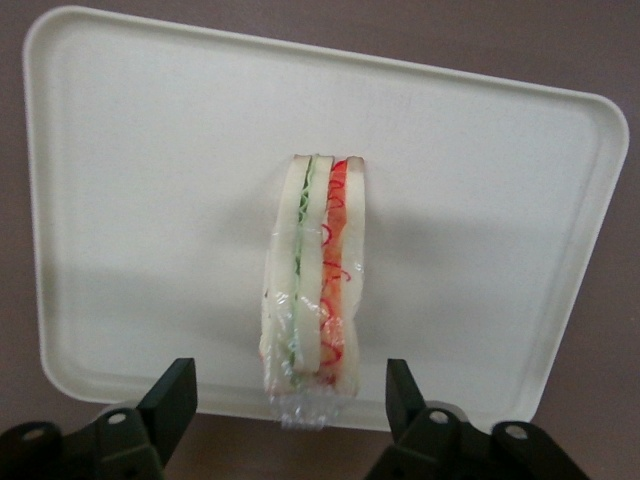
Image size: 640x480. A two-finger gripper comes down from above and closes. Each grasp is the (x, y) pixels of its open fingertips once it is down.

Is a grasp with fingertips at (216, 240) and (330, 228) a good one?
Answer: No

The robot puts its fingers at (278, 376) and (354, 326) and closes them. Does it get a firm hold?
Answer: No

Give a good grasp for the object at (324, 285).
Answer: [[243, 286], [377, 298]]

